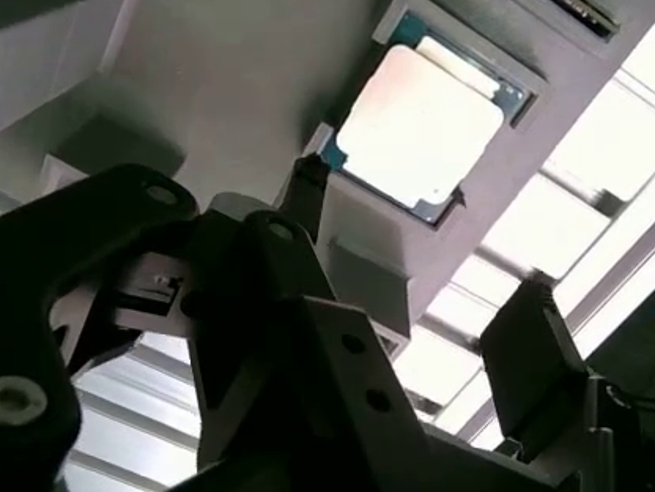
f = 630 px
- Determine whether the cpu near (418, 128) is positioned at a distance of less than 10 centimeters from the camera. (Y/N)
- N
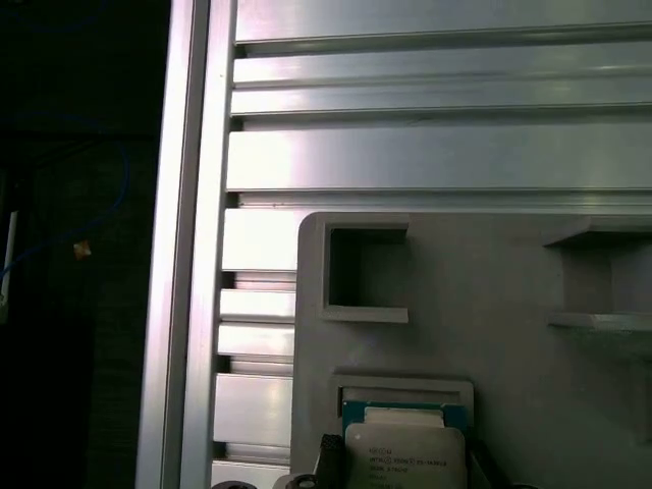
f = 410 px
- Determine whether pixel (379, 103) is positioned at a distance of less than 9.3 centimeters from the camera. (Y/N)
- N
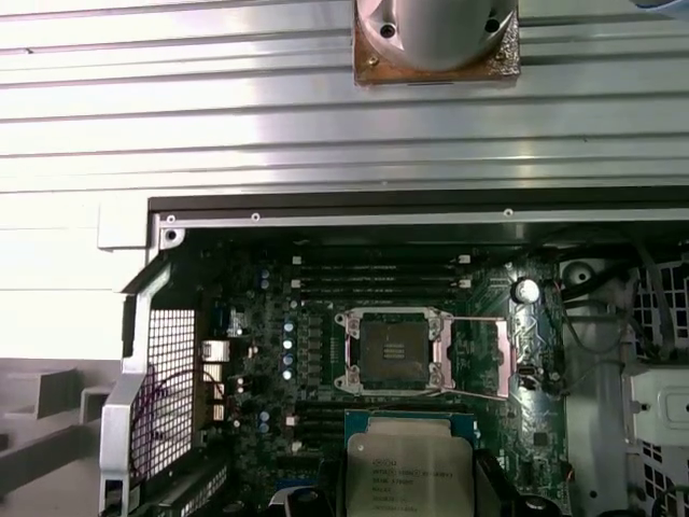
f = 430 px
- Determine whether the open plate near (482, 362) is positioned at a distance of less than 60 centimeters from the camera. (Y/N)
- Y
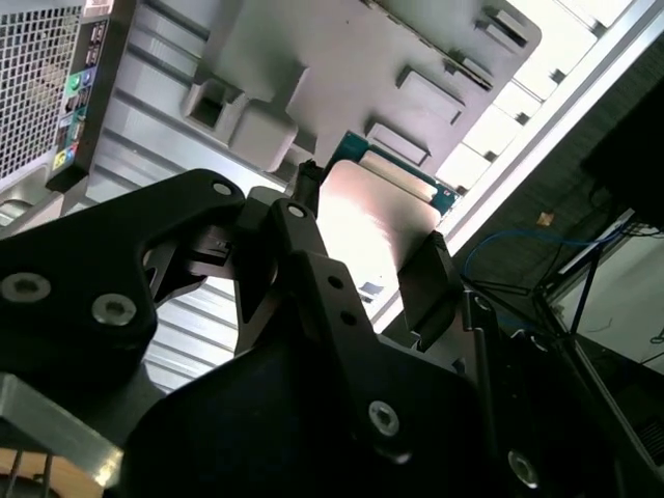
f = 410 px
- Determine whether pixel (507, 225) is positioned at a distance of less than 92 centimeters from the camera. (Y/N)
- N
